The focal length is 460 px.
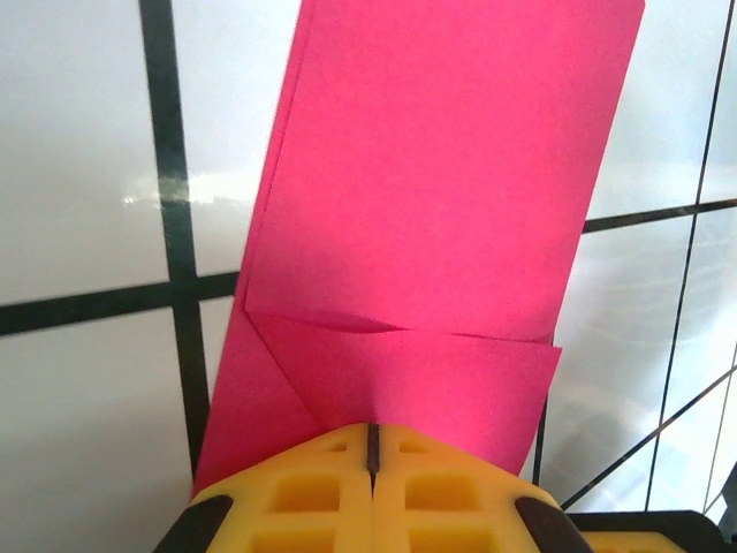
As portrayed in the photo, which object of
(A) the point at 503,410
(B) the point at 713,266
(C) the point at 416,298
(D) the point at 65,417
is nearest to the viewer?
(D) the point at 65,417

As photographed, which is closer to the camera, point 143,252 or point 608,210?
point 143,252

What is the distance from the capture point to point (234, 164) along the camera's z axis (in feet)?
0.224

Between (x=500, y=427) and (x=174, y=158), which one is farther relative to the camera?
(x=500, y=427)

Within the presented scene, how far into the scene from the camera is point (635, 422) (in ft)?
0.616

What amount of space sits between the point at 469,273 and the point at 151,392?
0.228 ft

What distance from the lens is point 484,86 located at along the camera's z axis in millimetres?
96

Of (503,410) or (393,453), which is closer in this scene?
(393,453)

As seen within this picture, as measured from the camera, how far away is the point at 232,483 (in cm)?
6.8

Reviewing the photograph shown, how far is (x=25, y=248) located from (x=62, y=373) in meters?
0.017

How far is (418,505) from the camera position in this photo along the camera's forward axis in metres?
0.073

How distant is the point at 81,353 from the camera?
6.1 centimetres

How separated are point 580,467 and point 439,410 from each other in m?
0.091

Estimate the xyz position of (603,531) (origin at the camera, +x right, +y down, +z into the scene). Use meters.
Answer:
(0.064, 0.068, 0.122)

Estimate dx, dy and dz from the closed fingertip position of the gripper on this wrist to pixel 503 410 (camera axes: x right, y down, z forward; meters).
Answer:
(0.036, 0.001, 0.029)

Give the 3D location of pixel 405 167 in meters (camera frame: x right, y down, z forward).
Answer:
(0.008, -0.021, 0.088)

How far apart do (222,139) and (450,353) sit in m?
0.068

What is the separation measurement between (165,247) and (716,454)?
34.7 centimetres

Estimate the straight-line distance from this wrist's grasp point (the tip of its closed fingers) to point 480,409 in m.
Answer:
0.036

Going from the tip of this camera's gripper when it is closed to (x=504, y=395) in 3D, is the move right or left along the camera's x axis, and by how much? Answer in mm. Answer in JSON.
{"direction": "right", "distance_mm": 36}

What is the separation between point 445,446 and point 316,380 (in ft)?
0.085

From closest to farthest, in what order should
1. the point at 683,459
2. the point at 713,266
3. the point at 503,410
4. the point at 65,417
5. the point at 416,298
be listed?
the point at 65,417, the point at 416,298, the point at 503,410, the point at 713,266, the point at 683,459

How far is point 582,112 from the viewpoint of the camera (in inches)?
4.71

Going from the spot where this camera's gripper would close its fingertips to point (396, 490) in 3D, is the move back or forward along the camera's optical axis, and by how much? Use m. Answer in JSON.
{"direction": "back", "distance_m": 0.028}

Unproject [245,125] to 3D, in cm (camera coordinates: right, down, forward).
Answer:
(-1.8, -2.3, 6.8)

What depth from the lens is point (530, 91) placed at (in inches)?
4.15

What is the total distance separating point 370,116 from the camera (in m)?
0.081
